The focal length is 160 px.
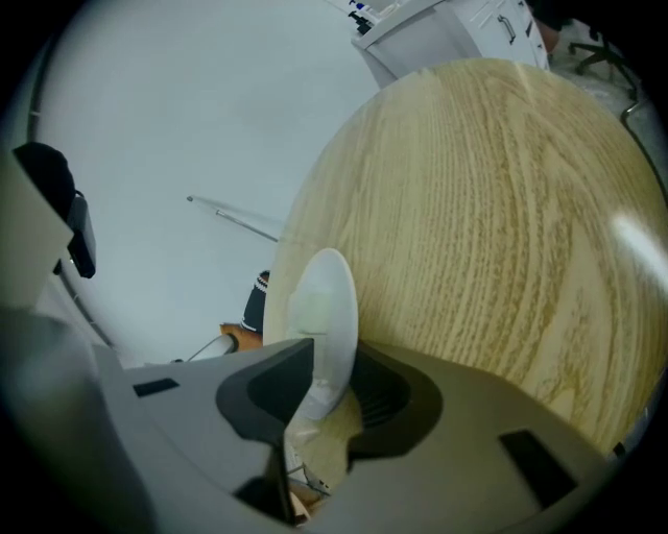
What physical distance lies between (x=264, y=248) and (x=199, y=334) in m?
1.231

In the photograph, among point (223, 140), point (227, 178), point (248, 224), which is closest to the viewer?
point (223, 140)

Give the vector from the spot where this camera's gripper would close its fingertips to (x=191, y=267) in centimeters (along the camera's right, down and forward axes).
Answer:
(-88.2, -3.1, 67.9)

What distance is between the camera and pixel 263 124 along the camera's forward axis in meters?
0.500

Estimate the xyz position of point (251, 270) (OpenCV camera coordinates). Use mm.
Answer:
(-524, 42, 925)

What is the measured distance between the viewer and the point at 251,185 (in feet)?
2.108

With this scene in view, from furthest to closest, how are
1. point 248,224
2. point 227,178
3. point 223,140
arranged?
point 248,224, point 227,178, point 223,140

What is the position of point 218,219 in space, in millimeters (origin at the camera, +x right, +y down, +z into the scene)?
(-591, -227, 686)

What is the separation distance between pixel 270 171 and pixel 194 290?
0.956 metres

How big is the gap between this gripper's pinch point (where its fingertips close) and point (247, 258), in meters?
0.918

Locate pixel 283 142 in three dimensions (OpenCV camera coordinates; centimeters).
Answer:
(-22.2, -52.9, 57.0)

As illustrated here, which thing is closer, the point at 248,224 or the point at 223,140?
the point at 223,140

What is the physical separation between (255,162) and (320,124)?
334 mm

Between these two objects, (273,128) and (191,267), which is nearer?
(273,128)

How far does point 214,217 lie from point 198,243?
19.7 cm

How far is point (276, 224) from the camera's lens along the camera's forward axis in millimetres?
796

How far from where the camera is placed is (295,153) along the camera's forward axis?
61.4 centimetres

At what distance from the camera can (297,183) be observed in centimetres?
70.0

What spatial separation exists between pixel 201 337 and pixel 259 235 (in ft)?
4.397

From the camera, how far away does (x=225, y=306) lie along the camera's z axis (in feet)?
3.456

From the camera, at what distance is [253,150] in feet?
1.820

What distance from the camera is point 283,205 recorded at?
749 mm

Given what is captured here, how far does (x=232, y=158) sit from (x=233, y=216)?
282mm

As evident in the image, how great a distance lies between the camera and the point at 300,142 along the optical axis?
0.588 meters
